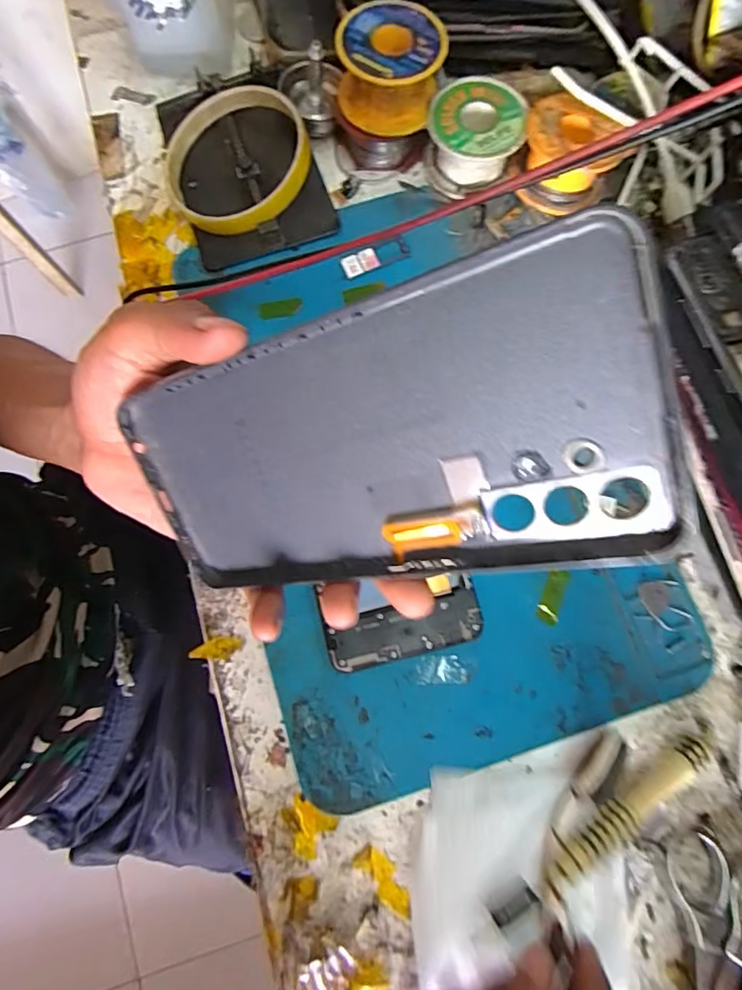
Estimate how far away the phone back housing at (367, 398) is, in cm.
14.5
